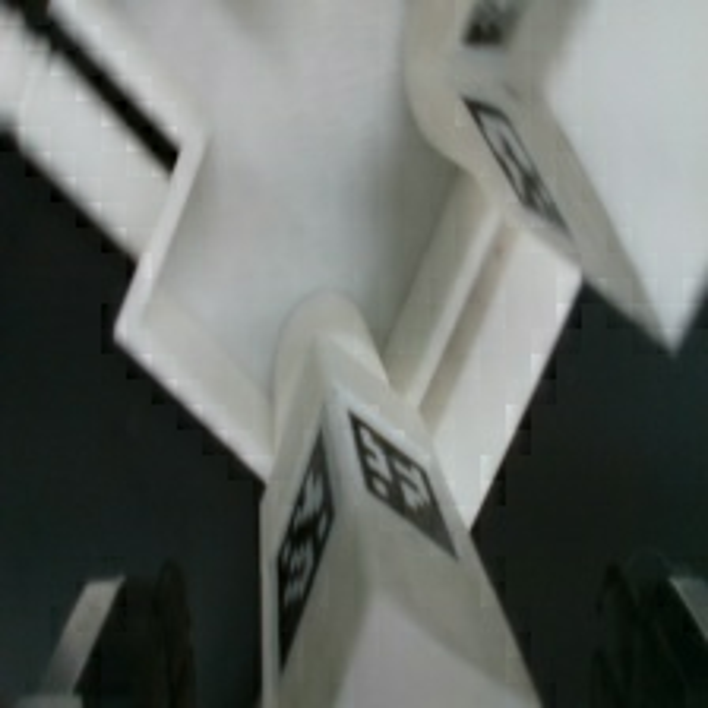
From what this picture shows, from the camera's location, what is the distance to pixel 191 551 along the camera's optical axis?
16.2cm

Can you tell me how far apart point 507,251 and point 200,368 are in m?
0.086

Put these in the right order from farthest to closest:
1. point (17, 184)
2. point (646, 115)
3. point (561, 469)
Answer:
point (561, 469), point (17, 184), point (646, 115)

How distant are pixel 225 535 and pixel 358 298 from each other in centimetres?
6.1

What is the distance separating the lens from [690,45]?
6.7 centimetres

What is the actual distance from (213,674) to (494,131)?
0.452ft

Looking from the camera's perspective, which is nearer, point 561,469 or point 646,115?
point 646,115

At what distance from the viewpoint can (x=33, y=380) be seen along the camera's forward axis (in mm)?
144

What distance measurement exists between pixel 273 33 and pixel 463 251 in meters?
0.063

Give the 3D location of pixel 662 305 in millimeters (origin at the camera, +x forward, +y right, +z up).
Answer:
(74, 44, 4)

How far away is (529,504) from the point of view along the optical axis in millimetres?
184

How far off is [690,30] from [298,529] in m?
0.077

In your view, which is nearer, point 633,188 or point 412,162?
point 633,188

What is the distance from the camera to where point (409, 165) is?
15.3 cm

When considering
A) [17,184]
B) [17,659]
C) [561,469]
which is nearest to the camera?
[17,184]

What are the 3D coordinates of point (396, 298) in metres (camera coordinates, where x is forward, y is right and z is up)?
(0.159, 0.012, 0.009)

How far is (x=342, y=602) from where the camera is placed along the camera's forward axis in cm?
7.3

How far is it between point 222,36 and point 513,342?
9.3 cm

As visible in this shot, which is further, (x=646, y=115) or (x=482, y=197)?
(x=482, y=197)

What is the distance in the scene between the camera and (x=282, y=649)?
0.289 ft

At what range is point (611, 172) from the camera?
0.225 ft

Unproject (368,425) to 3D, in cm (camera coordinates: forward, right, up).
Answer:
(10.3, 0.2, -0.9)

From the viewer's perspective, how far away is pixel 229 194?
0.474 feet
